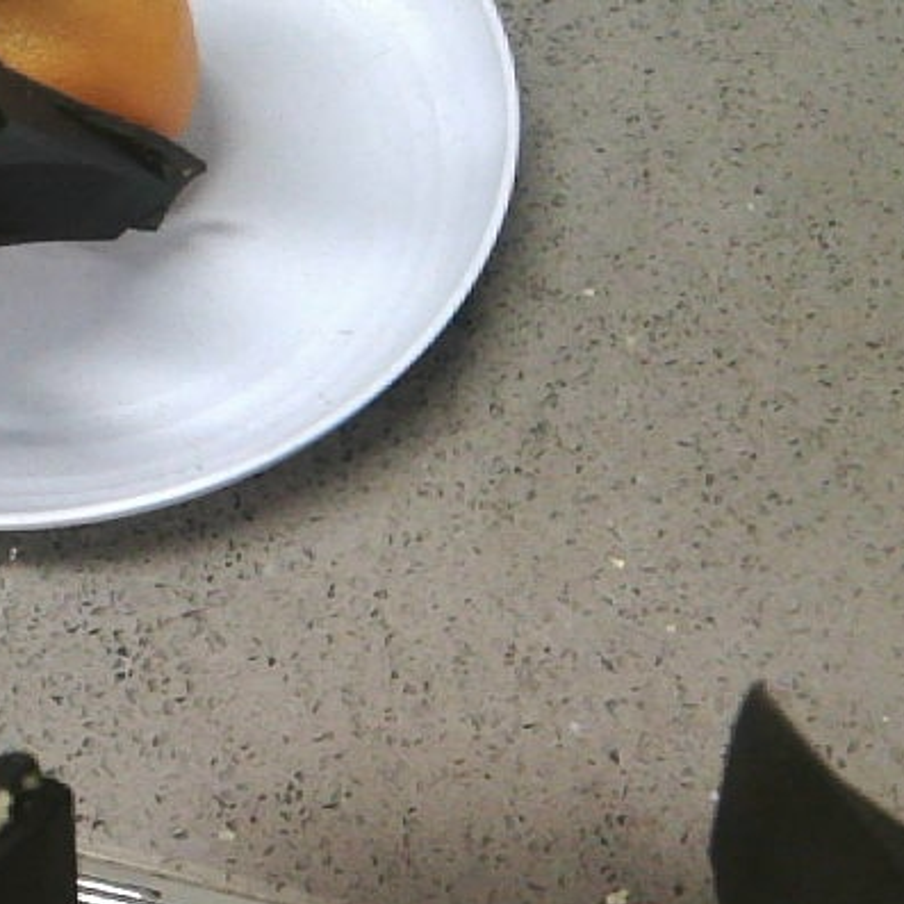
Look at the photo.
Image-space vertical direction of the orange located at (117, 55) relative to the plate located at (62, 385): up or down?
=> up
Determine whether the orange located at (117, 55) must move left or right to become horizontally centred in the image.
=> right
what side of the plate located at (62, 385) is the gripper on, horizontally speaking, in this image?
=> right
